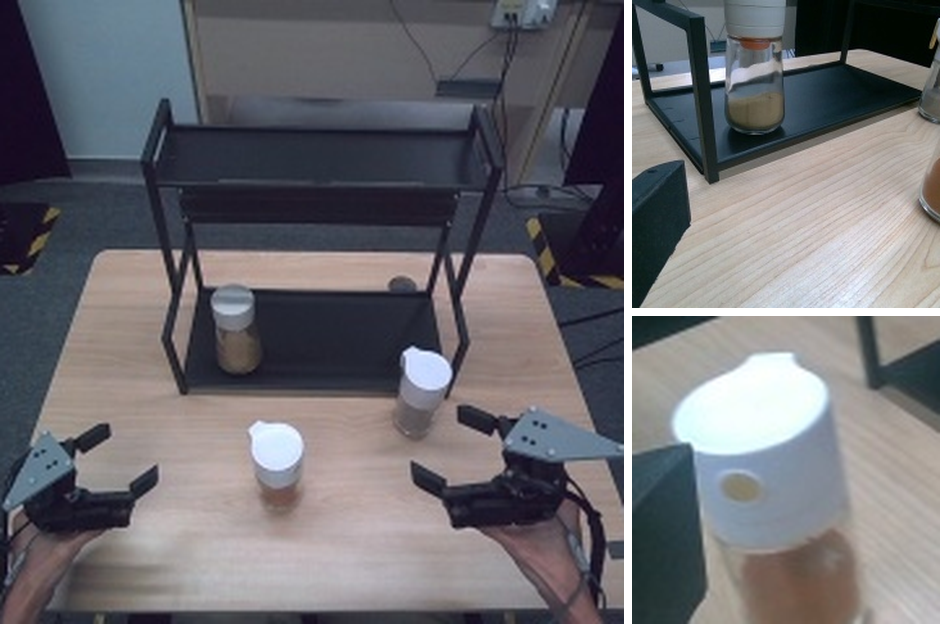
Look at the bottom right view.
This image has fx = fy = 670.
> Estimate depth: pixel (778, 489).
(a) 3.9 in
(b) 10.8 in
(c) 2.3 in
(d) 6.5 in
b
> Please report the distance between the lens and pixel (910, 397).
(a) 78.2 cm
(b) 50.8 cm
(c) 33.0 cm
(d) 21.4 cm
b
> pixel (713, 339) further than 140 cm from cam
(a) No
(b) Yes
a
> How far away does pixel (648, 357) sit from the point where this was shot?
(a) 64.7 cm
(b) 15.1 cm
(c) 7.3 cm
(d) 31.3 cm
a
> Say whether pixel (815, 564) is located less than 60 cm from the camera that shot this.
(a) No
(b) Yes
b
